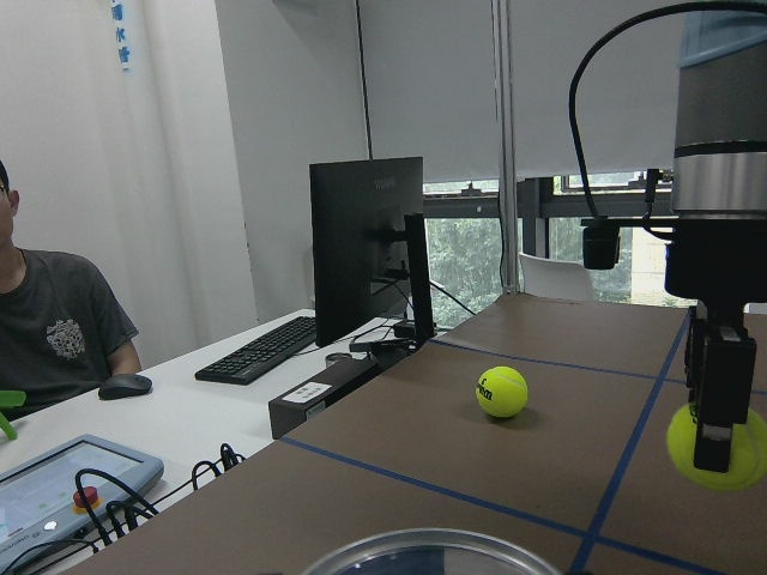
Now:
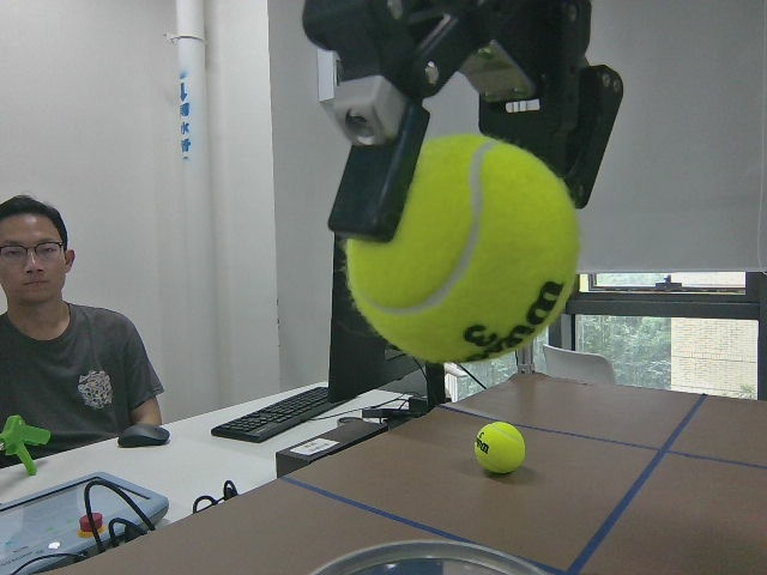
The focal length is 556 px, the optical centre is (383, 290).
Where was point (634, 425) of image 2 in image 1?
[627, 350]
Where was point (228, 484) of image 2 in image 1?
[224, 447]
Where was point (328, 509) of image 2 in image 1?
[335, 474]
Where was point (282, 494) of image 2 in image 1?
[283, 458]
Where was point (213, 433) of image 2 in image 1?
[197, 377]
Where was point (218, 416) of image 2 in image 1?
[199, 357]
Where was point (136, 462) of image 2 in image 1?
[120, 417]
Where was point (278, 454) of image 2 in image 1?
[271, 404]
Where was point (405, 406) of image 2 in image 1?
[391, 334]
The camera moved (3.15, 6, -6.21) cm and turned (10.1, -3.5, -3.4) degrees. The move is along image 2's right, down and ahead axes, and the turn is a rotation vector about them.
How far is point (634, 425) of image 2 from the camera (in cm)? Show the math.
Match in image 1: (627, 350)
Lens distortion: small
Corrected for the turn = (627, 350) rotated by (-10.1, 3.5, 3.4) degrees = (672, 472)
Parallax in y = 472 − 425 = 47 px
Pixels from centre = 472 − 290 = 182 px
Depth = (focal length × move down − pixels from centre × move ahead) ÷ parallax = (556 × 6 − 182 × (-6.21)) ÷ 47 = (3336 − (-1130.22)) ÷ 47 = 4466.22 ÷ 47 = 95.0 cm
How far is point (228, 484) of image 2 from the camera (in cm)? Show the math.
Match in image 1: (224, 447)
Lens distortion: small
Corrected for the turn = (224, 447) rotated by (-10.1, 3.5, 3.4) degrees = (238, 546)
Parallax in y = 546 − 484 = 62 px
Pixels from centre = 546 − 290 = 256 px
Depth = (focal length × move down − pixels from centre × move ahead) ÷ parallax = (556 × 6 − 256 × (-6.21)) ÷ 62 = (3336 − (-1589.76)) ÷ 62 = 4925.76 ÷ 62 = 79.4 cm
